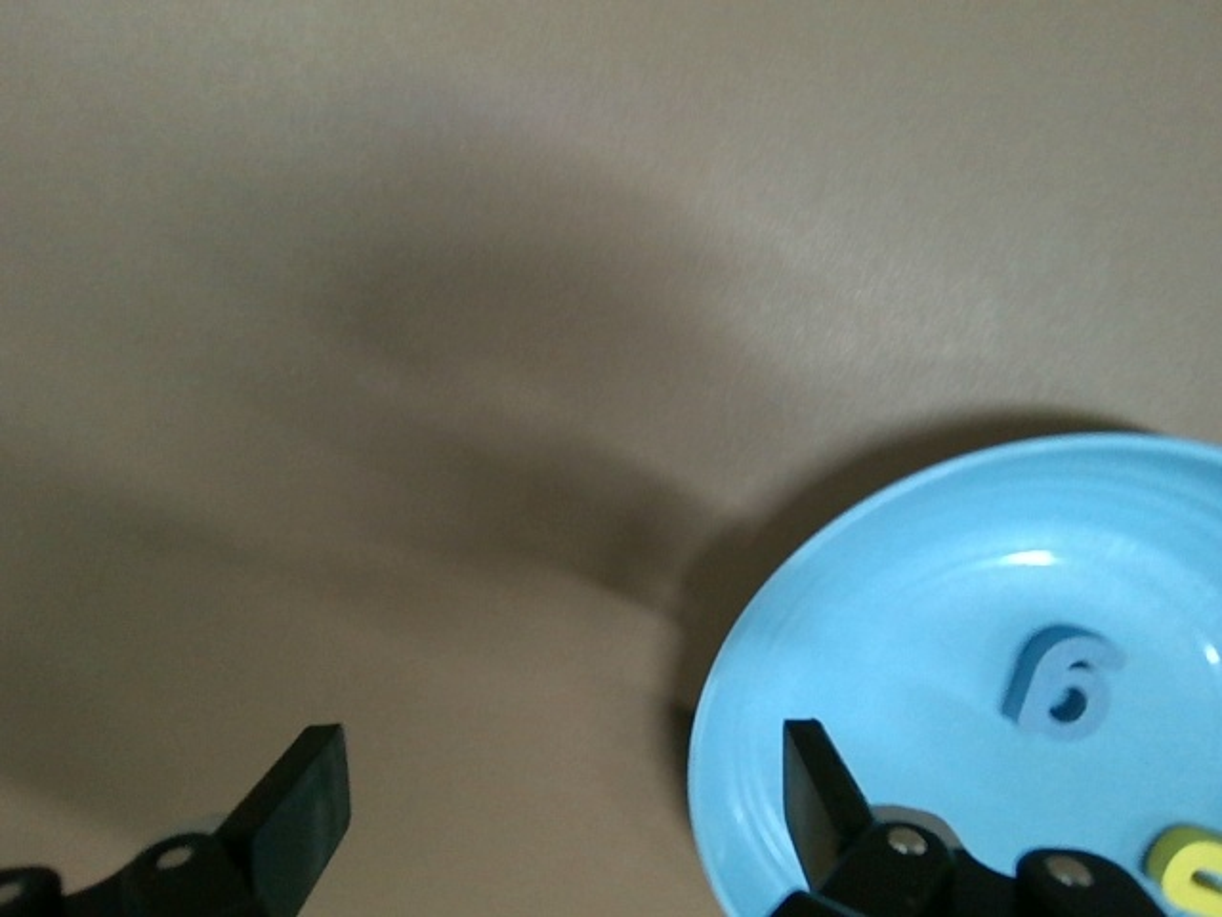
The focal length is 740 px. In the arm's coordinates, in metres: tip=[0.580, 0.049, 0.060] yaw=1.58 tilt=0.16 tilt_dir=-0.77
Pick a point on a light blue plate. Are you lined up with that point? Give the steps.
Light blue plate: pixel (898, 631)
Going straight down, the gripper lands at: (600, 610)
Gap right in the image ≈ 0.087 m
Gap up in the image ≈ -0.001 m
Image right, in the arm's axes = (cos(yaw), sin(yaw)) = (cos(1.58), sin(1.58)) = (-0.009, 1.000)
Image up, in the arm's axes = (-sin(yaw), cos(yaw)) = (-1.000, -0.009)
Move = gap right × image right + gap up × image up = 0.087 × (-0.009, 1.000) + (-0.001) × (-1.000, -0.009) = (0.000, 0.087) m
Goal = tip + move = (0.580, 0.049) + (0.000, 0.087) = (0.580, 0.136) m
Distance to move = √(0.000² + 0.087²) = 0.087 m
Lined up (within 0.02 m)? 0.087 ≥ 0.02, so no
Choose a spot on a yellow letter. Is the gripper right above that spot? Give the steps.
Yellow letter: pixel (1188, 868)
Going straight down, the gripper lands at: (600, 610)
Gap right in the image ≈ 0.173 m
Gap up in the image ≈ -0.071 m
Image right, in the arm's axes = (cos(yaw), sin(yaw)) = (cos(1.58), sin(1.58)) = (-0.009, 1.000)
Image up, in the arm's axes = (-sin(yaw), cos(yaw)) = (-1.000, -0.009)
Move = gap right × image right + gap up × image up = 0.173 × (-0.009, 1.000) + (-0.071) × (-1.000, -0.009) = (0.069, 0.174) m
Goal = tip + move = (0.580, 0.049) + (0.069, 0.174) = (0.649, 0.223) m
Distance to move = √(0.069² + 0.174²) = 0.187 m
Lined up (within 0.02 m)? 0.187 ≥ 0.02, so no
